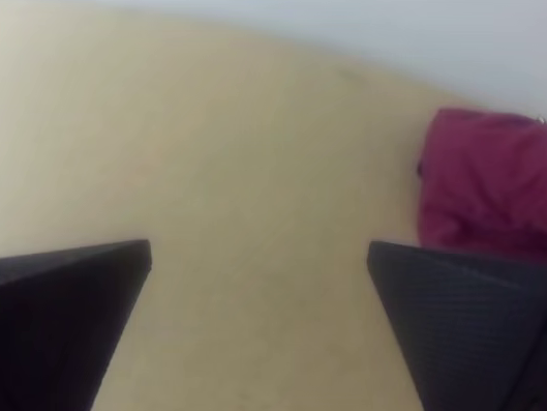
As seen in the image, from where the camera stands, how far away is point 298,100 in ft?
1.127

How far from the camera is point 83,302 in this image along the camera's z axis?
7.0cm

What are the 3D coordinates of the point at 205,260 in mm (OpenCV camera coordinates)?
(-45, 37, 234)

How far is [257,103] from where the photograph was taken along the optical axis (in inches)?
13.01

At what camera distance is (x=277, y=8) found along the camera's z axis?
18.33 inches

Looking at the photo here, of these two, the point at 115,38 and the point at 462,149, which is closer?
the point at 462,149

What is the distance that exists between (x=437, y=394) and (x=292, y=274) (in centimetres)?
17.1

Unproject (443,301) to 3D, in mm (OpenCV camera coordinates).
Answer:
(38, 23, 72)

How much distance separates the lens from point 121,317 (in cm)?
8.9

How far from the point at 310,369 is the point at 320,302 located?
0.152 feet

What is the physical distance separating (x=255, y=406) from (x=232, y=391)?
1.7 centimetres

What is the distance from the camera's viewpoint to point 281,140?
0.308 m

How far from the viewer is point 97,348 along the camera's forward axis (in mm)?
76

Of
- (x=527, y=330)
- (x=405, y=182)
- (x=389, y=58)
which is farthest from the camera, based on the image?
(x=389, y=58)

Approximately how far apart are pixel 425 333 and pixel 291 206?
0.196 metres

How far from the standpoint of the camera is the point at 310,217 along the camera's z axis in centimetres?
26.9

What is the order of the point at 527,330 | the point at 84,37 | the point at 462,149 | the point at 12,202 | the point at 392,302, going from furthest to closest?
the point at 84,37 → the point at 462,149 → the point at 12,202 → the point at 392,302 → the point at 527,330

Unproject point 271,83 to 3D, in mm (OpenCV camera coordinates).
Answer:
(-2, -126, 352)

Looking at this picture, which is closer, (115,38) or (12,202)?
(12,202)

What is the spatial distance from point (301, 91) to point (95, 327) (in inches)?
12.70

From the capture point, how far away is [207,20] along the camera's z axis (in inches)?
19.63

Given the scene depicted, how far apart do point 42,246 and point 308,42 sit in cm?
46.0
